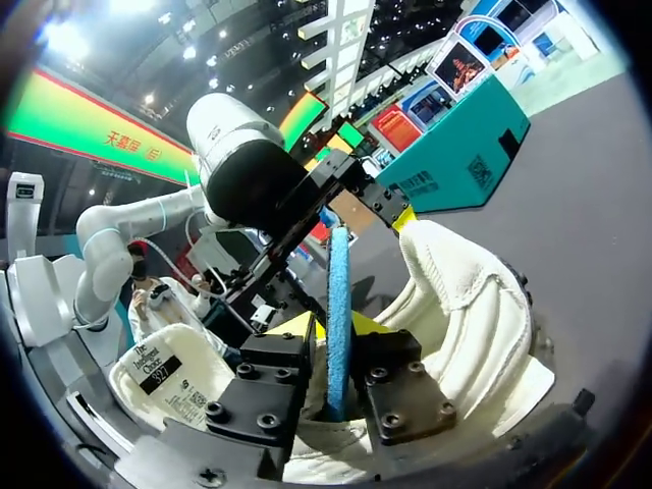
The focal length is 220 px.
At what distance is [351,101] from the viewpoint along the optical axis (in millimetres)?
7646

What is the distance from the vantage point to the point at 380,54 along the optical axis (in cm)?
611.6

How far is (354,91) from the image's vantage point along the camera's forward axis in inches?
288.13

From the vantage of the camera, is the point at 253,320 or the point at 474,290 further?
the point at 253,320

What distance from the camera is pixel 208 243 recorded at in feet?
16.16

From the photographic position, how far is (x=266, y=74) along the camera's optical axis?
16.571ft

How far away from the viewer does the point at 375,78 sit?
708.7 cm

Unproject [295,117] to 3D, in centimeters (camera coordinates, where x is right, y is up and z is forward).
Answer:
(-122.7, 414.3, 683.2)

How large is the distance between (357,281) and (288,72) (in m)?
7.45

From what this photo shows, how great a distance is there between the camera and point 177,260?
5.30 meters

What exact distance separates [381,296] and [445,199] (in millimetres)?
213

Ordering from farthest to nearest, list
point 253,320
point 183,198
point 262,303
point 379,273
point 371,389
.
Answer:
point 262,303 → point 253,320 → point 183,198 → point 379,273 → point 371,389

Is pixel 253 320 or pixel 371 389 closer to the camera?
pixel 371 389

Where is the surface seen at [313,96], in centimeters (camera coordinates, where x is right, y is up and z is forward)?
(-61.2, 490.4, 655.4)

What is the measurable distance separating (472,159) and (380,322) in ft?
0.95

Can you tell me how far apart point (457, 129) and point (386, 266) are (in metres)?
0.29

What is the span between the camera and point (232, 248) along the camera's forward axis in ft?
17.77

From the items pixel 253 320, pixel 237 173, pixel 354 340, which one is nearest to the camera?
pixel 354 340

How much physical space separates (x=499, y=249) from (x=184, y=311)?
5.102 ft

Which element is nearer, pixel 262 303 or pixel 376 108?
pixel 262 303

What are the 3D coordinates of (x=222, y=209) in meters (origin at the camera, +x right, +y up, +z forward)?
(-0.084, 0.019, 0.153)

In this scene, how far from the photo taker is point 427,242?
0.08 meters

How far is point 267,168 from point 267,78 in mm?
7213
